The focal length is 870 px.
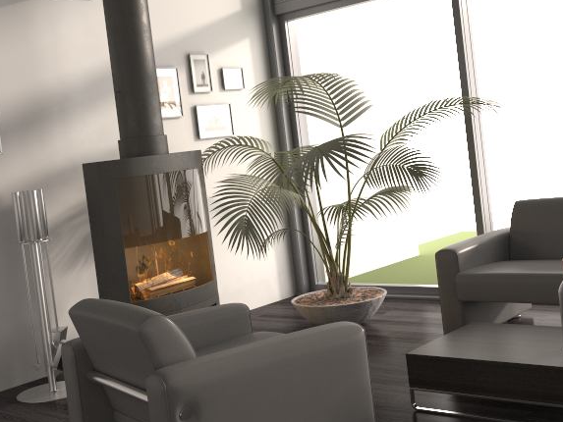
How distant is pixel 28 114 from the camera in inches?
204

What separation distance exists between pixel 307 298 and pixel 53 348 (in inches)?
66.9

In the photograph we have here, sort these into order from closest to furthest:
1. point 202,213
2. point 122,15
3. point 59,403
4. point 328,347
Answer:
point 328,347 → point 59,403 → point 122,15 → point 202,213

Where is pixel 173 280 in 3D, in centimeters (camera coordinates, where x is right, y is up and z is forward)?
(-65, -42, 527)

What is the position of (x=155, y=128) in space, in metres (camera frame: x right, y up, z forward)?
(-0.74, 0.49, 5.07)

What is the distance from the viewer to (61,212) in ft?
17.5

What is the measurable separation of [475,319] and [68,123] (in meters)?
2.71

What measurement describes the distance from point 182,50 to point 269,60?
0.93 m

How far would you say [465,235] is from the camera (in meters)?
9.43

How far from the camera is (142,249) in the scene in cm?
539

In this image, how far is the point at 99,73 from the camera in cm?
558

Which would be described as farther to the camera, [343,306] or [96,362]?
[343,306]

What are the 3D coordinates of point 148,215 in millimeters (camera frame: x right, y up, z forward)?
(-754, -24, 4935)

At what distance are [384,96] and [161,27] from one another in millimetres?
2719

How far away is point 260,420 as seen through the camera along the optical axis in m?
2.92

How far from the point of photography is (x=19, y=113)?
5127 millimetres

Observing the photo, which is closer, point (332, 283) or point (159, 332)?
point (159, 332)

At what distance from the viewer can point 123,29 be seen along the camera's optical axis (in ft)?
16.3

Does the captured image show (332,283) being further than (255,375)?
Yes

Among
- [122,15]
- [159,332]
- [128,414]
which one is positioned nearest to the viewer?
[159,332]

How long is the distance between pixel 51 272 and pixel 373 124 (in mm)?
3636

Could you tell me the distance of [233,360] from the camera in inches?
113

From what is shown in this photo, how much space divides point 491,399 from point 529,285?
0.80 metres
